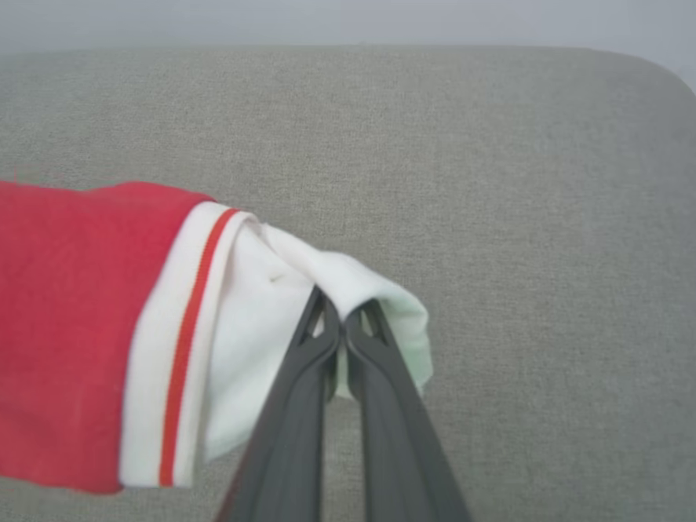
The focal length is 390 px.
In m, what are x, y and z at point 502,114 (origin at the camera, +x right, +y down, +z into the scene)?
(0.132, -0.125, 0.330)

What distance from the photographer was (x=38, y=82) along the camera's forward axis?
15.45 inches

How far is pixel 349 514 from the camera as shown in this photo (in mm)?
198

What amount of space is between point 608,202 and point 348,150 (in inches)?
7.83

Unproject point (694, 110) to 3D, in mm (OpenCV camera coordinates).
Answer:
(320, -140, 350)

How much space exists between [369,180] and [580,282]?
0.527 ft

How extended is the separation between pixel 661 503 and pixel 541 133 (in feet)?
0.87

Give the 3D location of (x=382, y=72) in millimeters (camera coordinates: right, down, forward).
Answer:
(33, -181, 370)

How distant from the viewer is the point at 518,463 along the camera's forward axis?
0.673ft

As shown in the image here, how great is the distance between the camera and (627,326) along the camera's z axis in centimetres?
23.8

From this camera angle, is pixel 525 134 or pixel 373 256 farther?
pixel 525 134

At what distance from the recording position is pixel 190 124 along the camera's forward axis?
13.17 inches

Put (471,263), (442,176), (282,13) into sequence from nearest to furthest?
(471,263), (442,176), (282,13)

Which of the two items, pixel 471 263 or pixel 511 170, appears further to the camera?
pixel 511 170

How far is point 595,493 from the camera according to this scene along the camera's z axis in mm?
198

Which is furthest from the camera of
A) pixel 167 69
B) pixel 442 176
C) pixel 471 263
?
pixel 167 69

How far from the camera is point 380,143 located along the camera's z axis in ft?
1.03

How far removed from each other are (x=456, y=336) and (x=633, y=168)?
209 millimetres

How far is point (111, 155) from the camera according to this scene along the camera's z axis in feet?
1.04

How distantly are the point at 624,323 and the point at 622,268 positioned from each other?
0.132ft

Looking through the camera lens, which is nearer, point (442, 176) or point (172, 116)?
point (442, 176)

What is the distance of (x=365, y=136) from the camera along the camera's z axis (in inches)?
12.48

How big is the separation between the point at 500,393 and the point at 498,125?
21.8 cm
